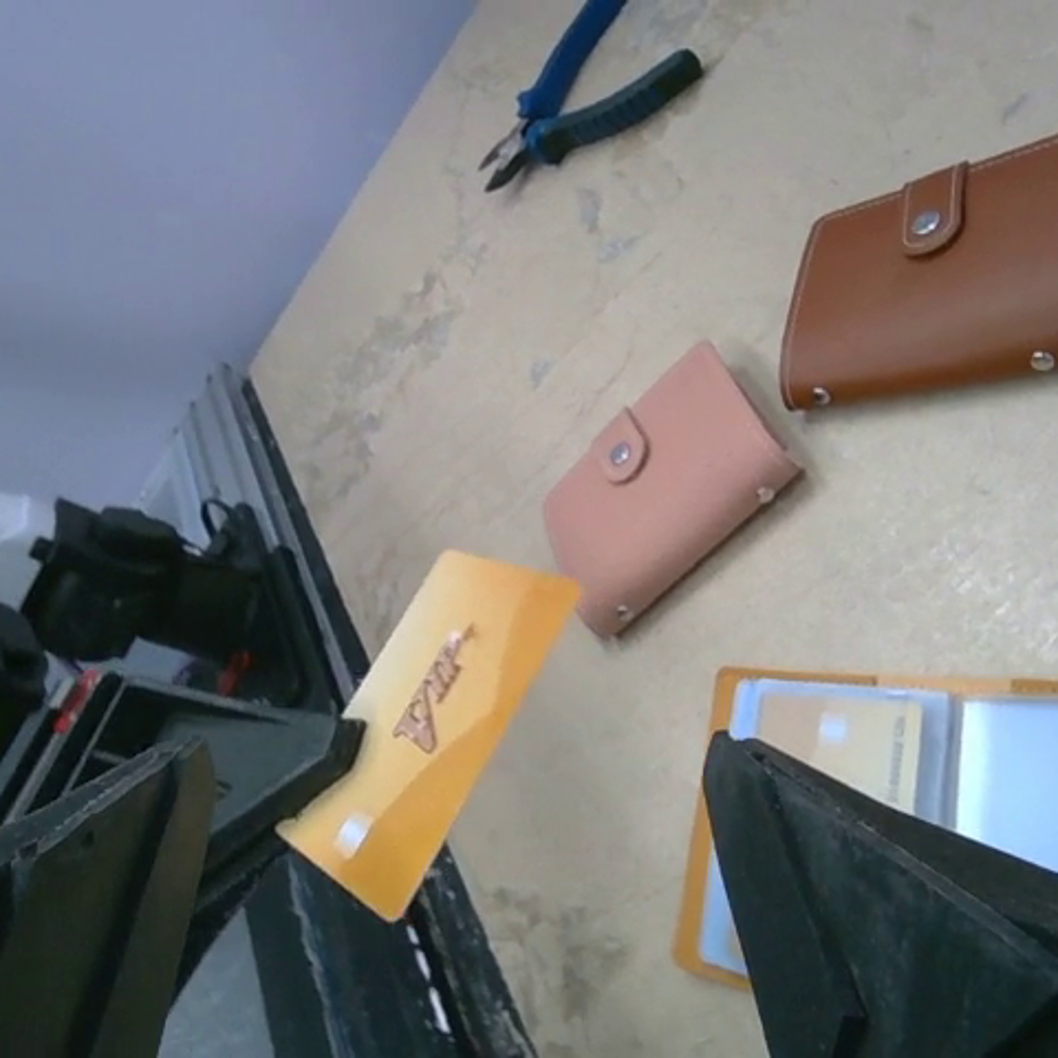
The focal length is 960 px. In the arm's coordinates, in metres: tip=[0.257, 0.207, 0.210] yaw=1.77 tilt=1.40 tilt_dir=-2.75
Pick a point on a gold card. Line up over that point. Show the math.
Gold card: pixel (459, 662)
Spot straight below the gripper: (997, 935)
Offset right in the image: about -0.051 m
Offset up in the image: about 0.053 m
Image right, in the arm's axes = (cos(yaw), sin(yaw)) = (cos(1.77), sin(1.77)) = (-0.198, 0.980)
Image up, in the arm's axes = (-sin(yaw), cos(yaw)) = (-0.980, -0.198)
Move = offset right * image right + offset up * image up = -0.051 * (-0.198, 0.980) + 0.053 * (-0.980, -0.198) = (-0.042, -0.060) m
Goal = tip + move = (0.257, 0.207) + (-0.042, -0.060) = (0.215, 0.147) m
Length of the move = sqrt((-0.042)^2 + (-0.060)^2) = 0.073 m
Lined up to begin with (within 0.02 m)? 0.073 >= 0.02, so no
